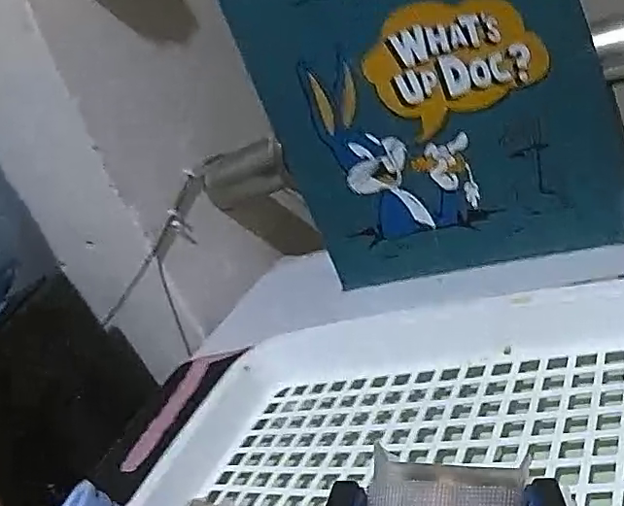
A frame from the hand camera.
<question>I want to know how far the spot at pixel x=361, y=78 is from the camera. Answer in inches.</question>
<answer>18.2</answer>
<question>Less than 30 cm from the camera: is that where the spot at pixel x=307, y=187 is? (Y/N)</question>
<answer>N</answer>
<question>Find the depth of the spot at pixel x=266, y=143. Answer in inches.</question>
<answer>24.6</answer>
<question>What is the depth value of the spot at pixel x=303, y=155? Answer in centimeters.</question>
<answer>50.2</answer>
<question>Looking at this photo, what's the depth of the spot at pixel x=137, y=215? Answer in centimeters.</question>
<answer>58.6</answer>
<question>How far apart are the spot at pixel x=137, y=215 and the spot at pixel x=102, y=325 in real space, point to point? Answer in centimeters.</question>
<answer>13.5</answer>
